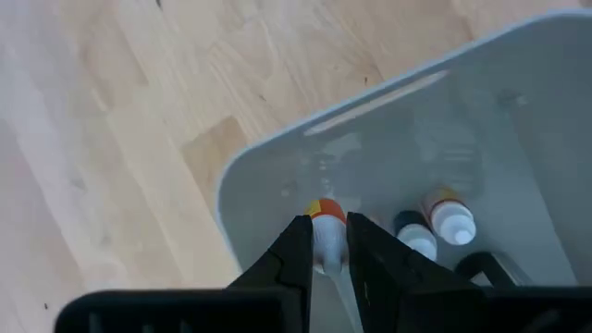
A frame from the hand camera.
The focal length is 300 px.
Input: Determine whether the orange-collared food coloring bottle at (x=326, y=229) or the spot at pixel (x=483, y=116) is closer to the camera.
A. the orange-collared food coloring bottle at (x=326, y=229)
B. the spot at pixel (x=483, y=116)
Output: A.
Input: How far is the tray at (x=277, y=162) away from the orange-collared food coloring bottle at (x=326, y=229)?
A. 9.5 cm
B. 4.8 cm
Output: A.
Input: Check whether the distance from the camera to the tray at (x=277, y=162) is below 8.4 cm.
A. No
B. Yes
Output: A.
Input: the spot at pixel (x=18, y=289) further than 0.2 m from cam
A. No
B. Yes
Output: B.
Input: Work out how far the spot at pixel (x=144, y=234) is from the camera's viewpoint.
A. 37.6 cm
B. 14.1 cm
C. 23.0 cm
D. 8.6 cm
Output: C.
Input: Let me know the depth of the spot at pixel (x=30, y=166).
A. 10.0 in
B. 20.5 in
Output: A.
